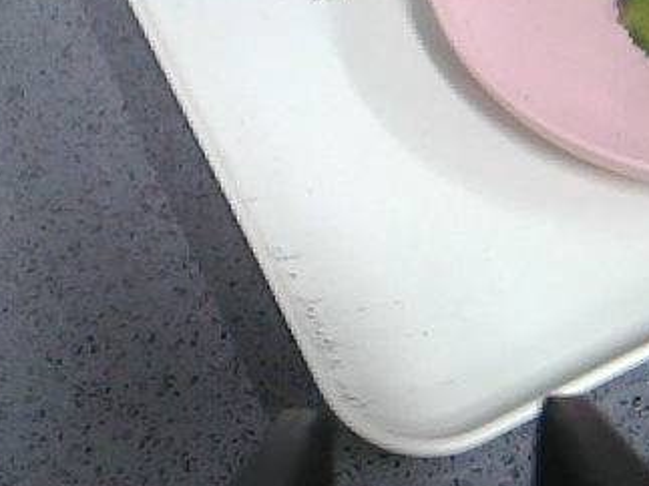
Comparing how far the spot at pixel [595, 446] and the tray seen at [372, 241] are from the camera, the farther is the tray seen at [372, 241].
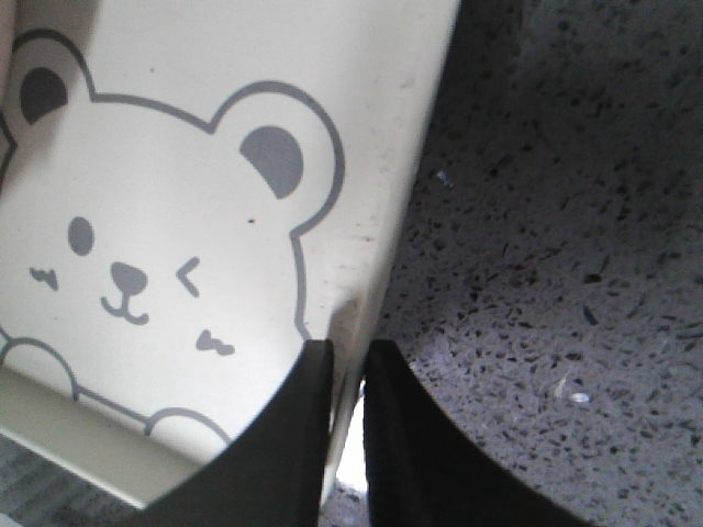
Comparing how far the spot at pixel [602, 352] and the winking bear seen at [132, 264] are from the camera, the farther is the winking bear seen at [132, 264].
